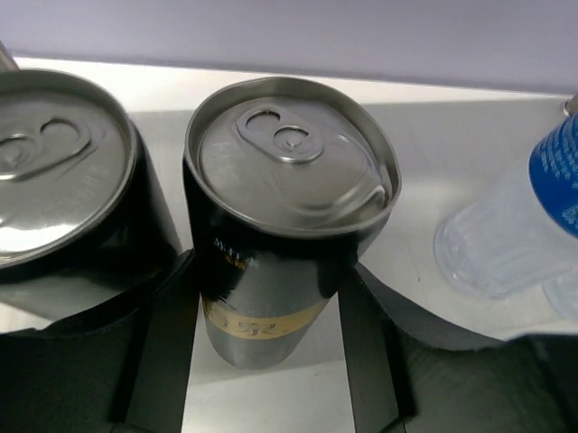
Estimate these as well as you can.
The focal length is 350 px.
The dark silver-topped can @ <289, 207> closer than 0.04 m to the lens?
nope
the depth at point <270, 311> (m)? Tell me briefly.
The depth is 0.112 m.
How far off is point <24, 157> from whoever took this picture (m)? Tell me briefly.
Around 0.078 m.
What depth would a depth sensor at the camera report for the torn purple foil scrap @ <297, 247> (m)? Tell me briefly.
I can't find the torn purple foil scrap in this picture.
